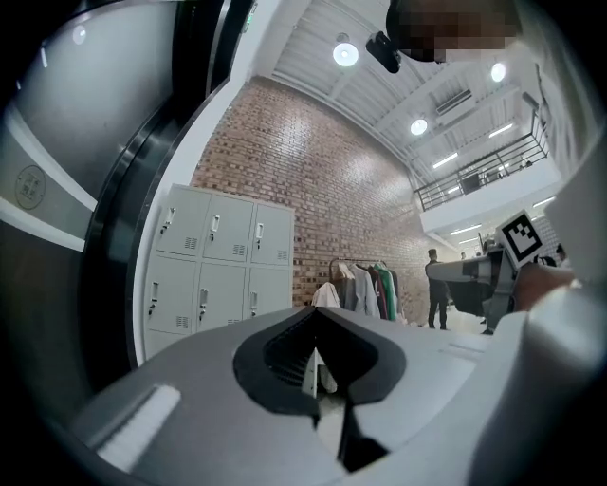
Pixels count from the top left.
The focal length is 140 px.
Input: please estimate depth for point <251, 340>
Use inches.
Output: 2.4 inches
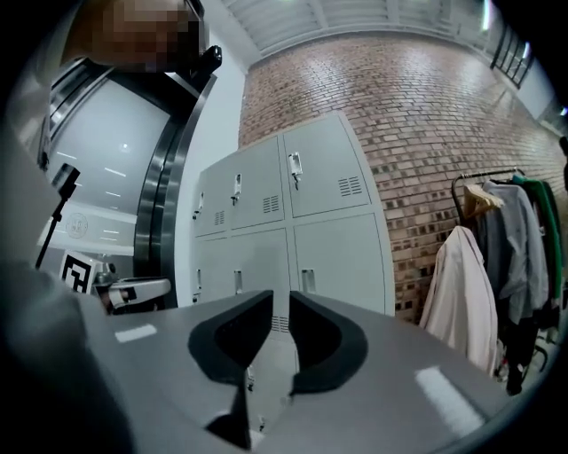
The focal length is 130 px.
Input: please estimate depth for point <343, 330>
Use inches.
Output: 1.9 inches
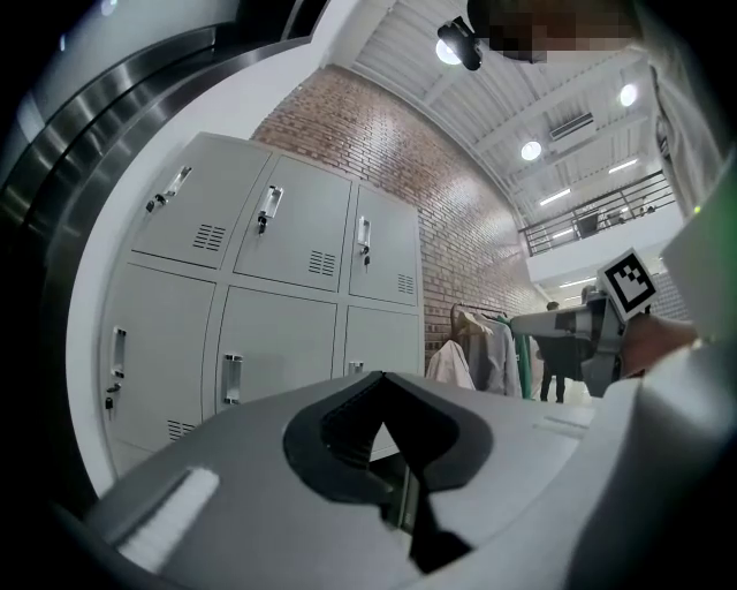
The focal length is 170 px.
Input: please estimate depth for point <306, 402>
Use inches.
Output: 2.6 inches
